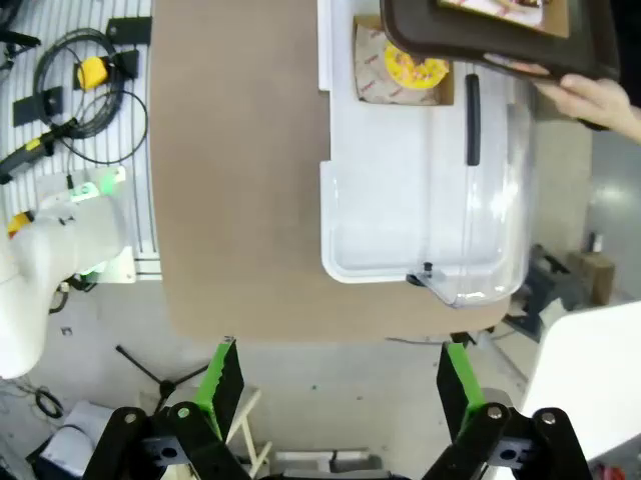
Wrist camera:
- Please tell me the depth of point x=603, y=384 as seen from the camera.
A. 1.4 m
B. 0.7 m
C. 0.4 m
- B
- What's farther from the viewpoint: point x=173, y=25 or point x=392, y=413?
A. point x=392, y=413
B. point x=173, y=25
- A
- Depth reading at point x=616, y=172?
A. 2.3 m
B. 5.9 m
C. 1.5 m
D. 3.7 m
- C
- What's the camera-distance offset of point x=86, y=387 beyond point x=424, y=75?
A. 2.4 m
B. 1.1 m
C. 5.0 m
- B
- Calculate the distance from point x=616, y=172 to point x=173, y=25.
A. 1.2 m
B. 3.7 m
C. 6.5 m
D. 2.1 m
- D
